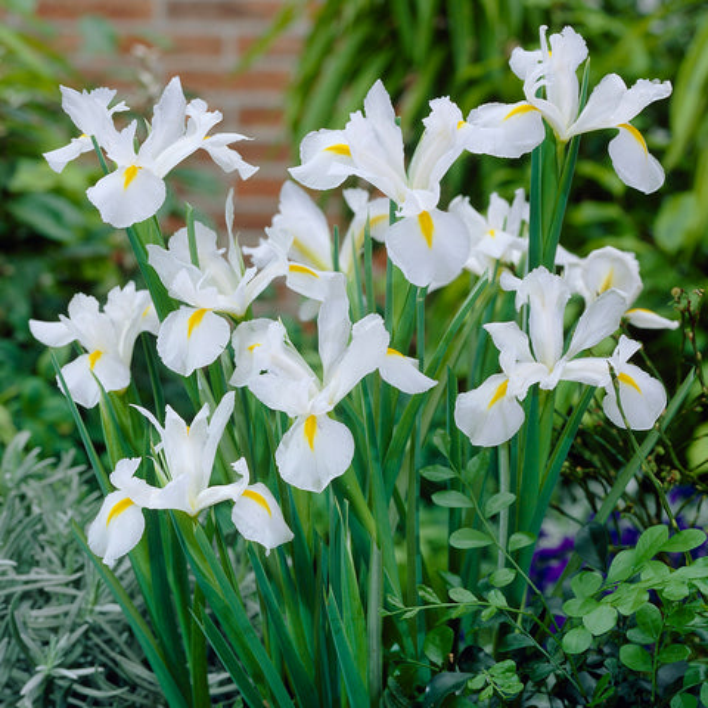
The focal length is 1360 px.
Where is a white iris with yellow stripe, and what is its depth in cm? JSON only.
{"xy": [316, 396], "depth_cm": 65.6}
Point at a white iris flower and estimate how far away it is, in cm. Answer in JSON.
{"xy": [567, 112], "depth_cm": 69.2}
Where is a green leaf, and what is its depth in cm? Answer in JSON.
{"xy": [469, 539], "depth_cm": 70.0}
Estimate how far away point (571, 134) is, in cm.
69.5
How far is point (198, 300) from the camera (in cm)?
67.7
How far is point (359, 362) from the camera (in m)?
0.650
